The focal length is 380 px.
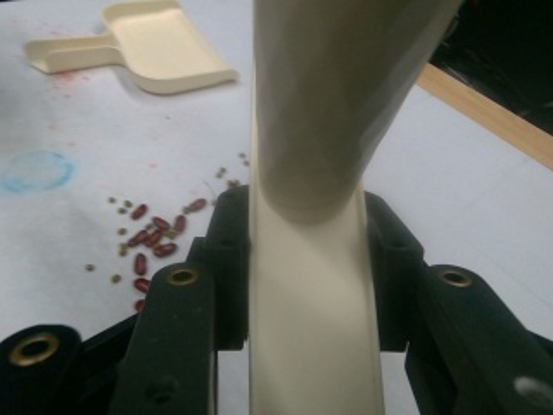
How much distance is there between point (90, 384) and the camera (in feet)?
0.198

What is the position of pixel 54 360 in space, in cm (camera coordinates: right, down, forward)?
(-3.3, 2.3, 5.5)

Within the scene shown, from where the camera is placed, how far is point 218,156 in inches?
12.49

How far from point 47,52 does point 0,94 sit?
61 mm

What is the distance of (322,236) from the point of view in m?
0.090

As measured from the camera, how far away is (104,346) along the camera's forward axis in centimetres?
6.5

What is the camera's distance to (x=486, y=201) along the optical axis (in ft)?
1.072

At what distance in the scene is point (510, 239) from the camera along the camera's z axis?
30.3 centimetres

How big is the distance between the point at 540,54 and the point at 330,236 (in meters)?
1.808

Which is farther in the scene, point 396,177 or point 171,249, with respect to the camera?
point 396,177

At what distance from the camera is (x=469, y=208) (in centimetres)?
31.9

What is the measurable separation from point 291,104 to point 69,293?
0.214 m

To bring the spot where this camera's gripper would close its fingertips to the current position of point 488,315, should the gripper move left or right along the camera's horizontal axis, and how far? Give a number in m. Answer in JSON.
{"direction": "right", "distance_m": 0.029}

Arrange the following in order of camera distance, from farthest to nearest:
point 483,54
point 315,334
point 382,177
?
point 483,54, point 382,177, point 315,334

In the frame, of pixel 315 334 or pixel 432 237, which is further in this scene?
pixel 432 237

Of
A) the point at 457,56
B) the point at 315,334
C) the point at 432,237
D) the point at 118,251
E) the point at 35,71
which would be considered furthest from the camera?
the point at 457,56

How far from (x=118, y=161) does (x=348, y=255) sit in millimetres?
259

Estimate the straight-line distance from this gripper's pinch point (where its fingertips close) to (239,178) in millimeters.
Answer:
197

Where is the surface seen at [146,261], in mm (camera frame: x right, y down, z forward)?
(-85, 36, 244)

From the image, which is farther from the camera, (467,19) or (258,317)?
(467,19)

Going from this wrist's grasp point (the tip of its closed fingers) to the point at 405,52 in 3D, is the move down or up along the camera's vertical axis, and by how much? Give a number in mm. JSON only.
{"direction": "up", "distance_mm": 30}

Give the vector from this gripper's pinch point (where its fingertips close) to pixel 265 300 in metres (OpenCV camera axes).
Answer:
(-0.008, 0.014, -0.030)

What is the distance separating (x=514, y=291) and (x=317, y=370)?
0.256 meters

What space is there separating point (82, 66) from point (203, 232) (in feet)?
0.778

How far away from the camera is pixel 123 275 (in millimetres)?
236

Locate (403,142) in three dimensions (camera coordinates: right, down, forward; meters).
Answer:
(0.122, -0.062, 0.364)

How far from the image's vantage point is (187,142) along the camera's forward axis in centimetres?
32.4
